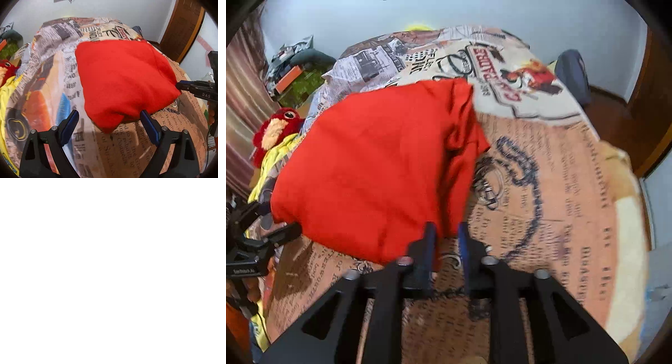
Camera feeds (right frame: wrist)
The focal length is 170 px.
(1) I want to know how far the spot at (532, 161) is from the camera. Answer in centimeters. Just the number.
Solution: 19.3
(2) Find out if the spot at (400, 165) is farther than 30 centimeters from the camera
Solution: no
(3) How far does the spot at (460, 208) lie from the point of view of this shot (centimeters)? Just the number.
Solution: 14.6
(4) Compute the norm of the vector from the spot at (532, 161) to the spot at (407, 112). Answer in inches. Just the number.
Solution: 6.2
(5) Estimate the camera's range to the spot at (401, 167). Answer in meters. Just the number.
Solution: 0.140
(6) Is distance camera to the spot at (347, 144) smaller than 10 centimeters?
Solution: no
